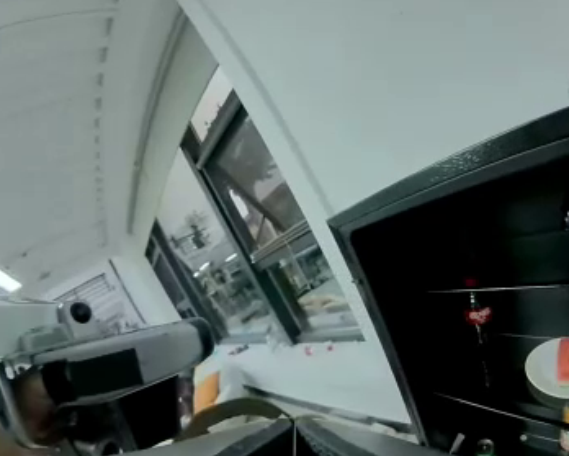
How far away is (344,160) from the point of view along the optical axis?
0.74 meters

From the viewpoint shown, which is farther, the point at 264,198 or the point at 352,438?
the point at 264,198

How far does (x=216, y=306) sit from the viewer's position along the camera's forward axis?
2661mm

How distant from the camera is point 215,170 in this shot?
1747 millimetres

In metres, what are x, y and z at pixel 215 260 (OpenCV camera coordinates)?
(-0.633, 0.279, 2.215)

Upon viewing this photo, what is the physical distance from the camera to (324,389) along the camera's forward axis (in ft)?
3.73

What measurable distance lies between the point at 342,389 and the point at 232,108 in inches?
61.62

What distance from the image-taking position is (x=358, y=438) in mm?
63

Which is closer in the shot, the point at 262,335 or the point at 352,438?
the point at 352,438

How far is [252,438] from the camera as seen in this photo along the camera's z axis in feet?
0.22

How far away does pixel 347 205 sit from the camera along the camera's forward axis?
77.6cm

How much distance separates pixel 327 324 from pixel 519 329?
1.29m

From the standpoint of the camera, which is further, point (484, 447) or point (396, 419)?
point (396, 419)

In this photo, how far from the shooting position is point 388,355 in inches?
14.40

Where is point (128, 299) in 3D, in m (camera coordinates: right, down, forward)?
(-3.061, 1.236, 4.252)

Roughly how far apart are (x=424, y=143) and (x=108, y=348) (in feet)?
2.25

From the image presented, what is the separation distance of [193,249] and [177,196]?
0.54m

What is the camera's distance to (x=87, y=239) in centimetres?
347.5

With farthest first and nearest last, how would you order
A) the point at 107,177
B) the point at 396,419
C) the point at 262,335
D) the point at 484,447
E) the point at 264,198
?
the point at 107,177, the point at 262,335, the point at 264,198, the point at 396,419, the point at 484,447

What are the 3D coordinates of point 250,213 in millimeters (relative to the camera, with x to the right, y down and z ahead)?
(-218, -100, 1658)

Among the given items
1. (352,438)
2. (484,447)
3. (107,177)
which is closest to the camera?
(352,438)

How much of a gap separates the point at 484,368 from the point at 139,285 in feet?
14.30

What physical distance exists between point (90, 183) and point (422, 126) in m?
3.31
